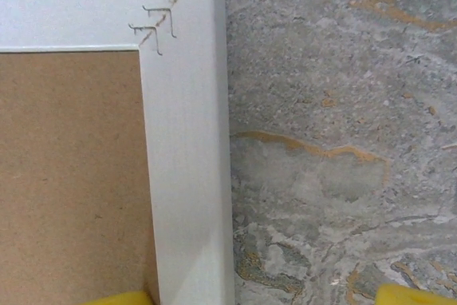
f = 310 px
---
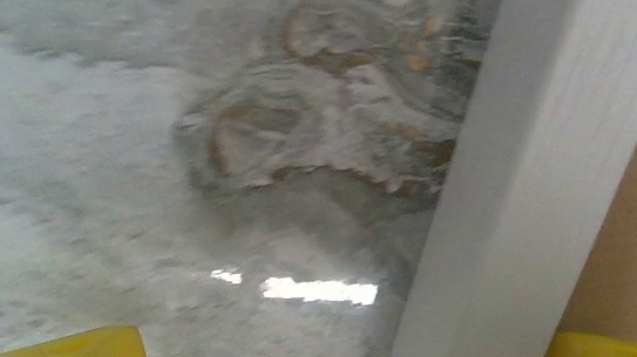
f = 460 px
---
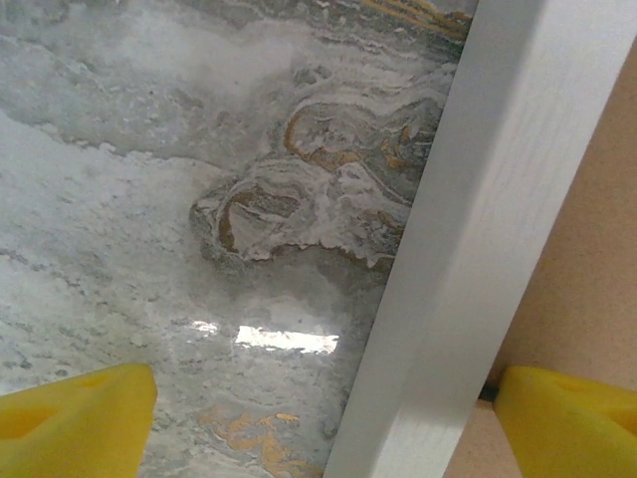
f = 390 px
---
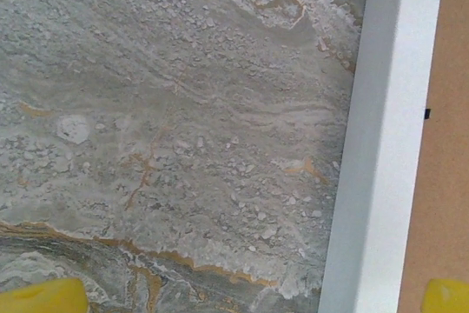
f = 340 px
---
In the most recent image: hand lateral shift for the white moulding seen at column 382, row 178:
Right 5 centimeters.
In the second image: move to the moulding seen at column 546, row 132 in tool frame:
Right 3 centimeters, up 5 centimeters, back 0 centimeters.
